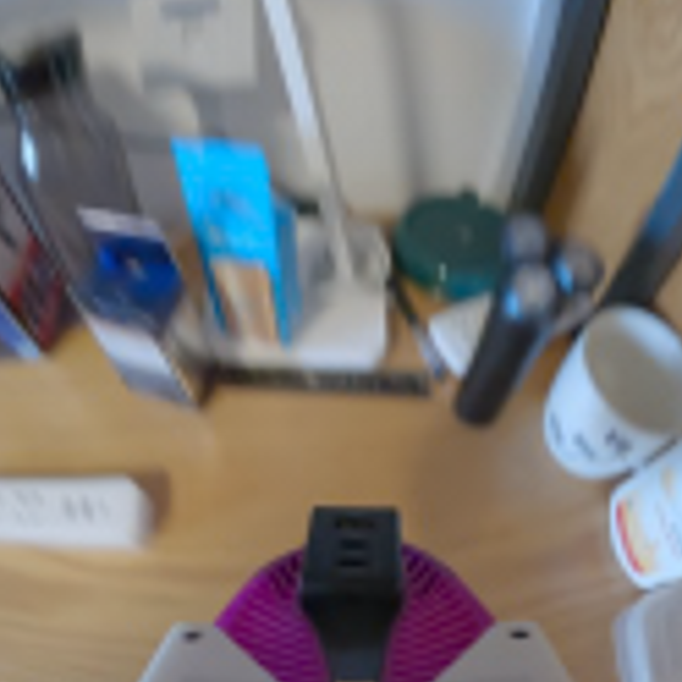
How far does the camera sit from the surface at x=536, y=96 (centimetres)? Approx. 37.7 cm
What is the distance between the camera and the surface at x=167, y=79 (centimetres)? Approx. 30.3 cm
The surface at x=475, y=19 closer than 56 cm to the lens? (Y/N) Y
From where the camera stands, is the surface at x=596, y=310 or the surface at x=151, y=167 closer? The surface at x=596, y=310
